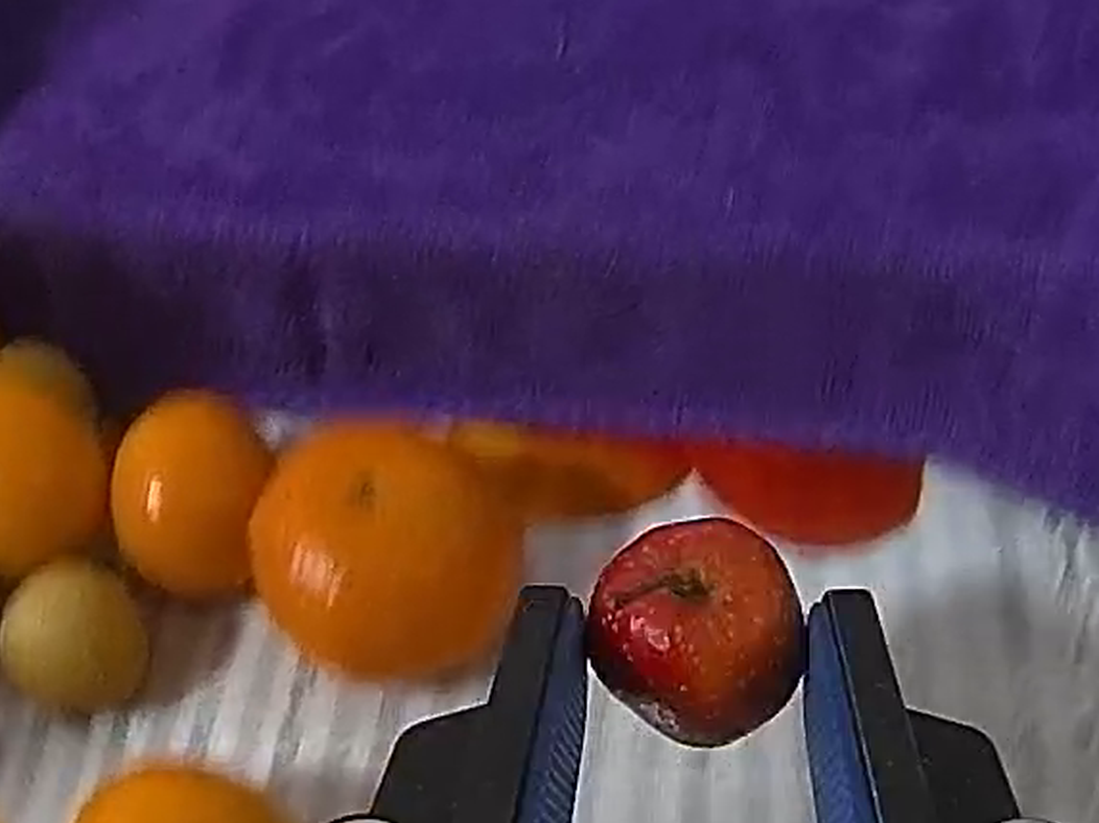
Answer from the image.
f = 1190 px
<question>What's the small red apple at (697, 607)'s width? Roughly is fine.</question>
<answer>2 centimetres</answer>
<question>Is the small red apple at (697, 607) or is the purple towel at (816, 114) the farther one from the camera?</question>
<answer>the purple towel</answer>
